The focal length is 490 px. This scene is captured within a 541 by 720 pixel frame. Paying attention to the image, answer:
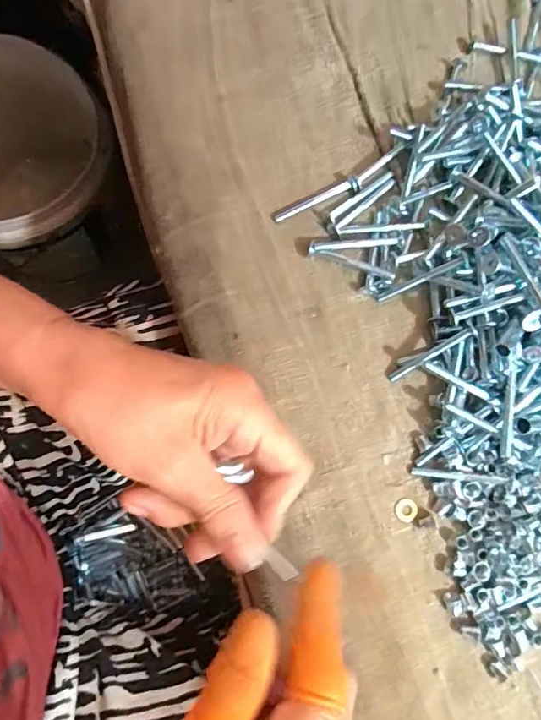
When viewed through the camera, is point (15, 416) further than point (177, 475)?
Yes

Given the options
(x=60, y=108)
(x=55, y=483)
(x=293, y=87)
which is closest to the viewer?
(x=293, y=87)

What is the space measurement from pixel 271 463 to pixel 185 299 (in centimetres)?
13.6

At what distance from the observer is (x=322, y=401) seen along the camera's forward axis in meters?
0.290

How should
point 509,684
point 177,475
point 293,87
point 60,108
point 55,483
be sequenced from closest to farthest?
point 177,475, point 509,684, point 293,87, point 55,483, point 60,108

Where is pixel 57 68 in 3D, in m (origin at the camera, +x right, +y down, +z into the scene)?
(-0.297, -0.408, 0.683)

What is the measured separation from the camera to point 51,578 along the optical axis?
352 millimetres

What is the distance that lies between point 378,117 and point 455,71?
0.212 feet

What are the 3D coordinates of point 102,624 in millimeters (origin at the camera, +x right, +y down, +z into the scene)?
(-141, 223, 410)

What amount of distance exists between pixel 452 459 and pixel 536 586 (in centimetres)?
8.3

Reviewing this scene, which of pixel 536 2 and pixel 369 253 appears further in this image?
pixel 536 2

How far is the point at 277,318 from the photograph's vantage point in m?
0.300

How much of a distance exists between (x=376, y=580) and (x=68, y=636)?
0.778 feet

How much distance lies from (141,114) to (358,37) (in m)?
0.157

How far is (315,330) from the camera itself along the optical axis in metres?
0.300

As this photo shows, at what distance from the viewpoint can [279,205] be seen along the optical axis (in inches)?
12.47

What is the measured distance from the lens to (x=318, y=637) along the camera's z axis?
18.8 centimetres

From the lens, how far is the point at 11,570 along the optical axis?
0.318 meters

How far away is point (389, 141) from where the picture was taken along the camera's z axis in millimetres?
323

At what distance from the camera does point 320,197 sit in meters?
0.316

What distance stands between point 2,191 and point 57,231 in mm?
307

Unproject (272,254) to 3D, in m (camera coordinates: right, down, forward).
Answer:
(0.001, -0.067, 0.311)

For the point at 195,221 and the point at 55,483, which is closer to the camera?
the point at 195,221
